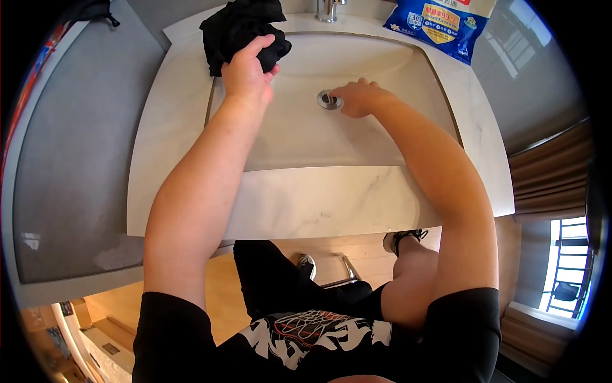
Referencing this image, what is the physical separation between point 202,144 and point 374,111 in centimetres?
25.2

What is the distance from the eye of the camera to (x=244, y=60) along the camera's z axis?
0.180m

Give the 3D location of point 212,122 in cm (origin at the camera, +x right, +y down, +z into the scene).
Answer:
(-10.4, -9.7, 20.2)

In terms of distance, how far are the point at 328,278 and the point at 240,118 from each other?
93.9 centimetres

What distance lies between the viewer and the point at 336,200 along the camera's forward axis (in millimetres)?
247

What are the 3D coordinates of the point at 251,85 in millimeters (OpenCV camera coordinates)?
(-59, -144, 202)

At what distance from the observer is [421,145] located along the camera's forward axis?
20.7 centimetres

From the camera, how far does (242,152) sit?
22.1 centimetres

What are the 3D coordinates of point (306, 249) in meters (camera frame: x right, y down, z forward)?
(0.032, 0.234, 1.002)

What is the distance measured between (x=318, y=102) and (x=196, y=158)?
32.3cm

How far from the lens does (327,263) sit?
98.5 centimetres

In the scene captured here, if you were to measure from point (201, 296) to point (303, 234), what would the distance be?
0.491 ft

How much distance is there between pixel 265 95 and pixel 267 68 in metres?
0.054

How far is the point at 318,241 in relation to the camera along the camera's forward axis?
100.8 cm

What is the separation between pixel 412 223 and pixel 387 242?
1.465ft

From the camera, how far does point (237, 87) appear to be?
0.196 meters

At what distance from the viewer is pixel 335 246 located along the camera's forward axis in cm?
100.3

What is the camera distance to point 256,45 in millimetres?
174
